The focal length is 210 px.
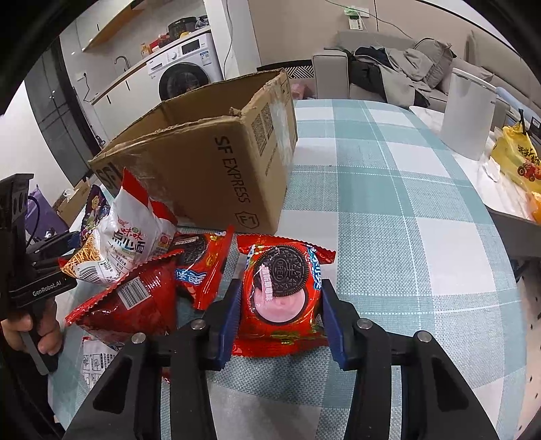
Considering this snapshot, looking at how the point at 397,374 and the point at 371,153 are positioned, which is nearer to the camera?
the point at 397,374

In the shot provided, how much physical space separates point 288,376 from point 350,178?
203 mm

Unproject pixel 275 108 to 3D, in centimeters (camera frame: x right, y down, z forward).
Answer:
(-0.4, -10.8, 15.5)

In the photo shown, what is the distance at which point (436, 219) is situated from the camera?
165mm

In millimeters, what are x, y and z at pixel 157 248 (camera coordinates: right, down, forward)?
(-96, 11, 141)

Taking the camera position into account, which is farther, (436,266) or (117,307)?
(436,266)

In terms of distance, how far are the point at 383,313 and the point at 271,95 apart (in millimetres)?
188

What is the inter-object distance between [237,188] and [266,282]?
0.240 ft

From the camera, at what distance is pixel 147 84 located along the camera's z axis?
4.189 ft

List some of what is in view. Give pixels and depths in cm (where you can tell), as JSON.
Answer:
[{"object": "red Oreo packet", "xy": [281, 291], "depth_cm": 10.1}, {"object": "yellow bag", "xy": [521, 162]}, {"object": "white cylinder bin", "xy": [470, 112]}]

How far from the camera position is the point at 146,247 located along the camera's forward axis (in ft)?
0.42

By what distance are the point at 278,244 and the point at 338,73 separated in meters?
1.27

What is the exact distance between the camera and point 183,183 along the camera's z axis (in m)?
0.15

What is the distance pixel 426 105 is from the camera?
82.3 cm

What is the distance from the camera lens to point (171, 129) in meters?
0.11

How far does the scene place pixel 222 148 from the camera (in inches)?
4.57

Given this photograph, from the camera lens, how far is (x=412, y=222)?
0.17 metres

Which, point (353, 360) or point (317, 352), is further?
point (317, 352)
